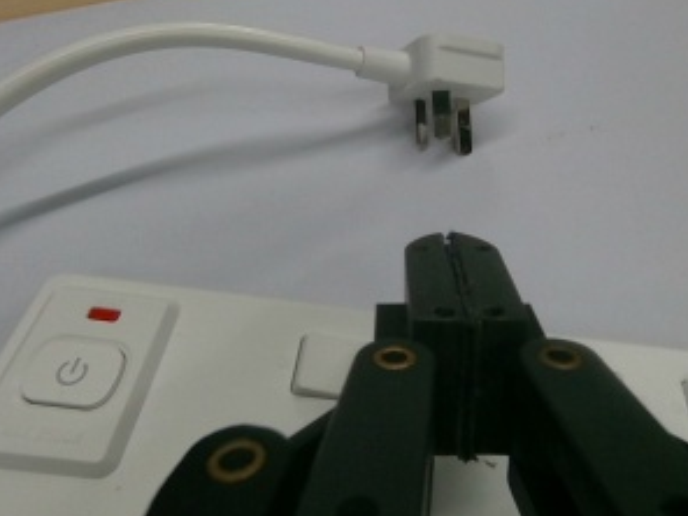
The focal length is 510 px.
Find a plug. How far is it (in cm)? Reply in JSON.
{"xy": [445, 73], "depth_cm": 16.9}
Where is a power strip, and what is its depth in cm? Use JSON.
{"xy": [140, 366], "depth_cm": 10.4}
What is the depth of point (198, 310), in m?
0.116
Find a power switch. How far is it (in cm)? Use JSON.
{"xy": [75, 370], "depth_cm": 10.2}
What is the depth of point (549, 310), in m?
0.155
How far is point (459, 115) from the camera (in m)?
0.190
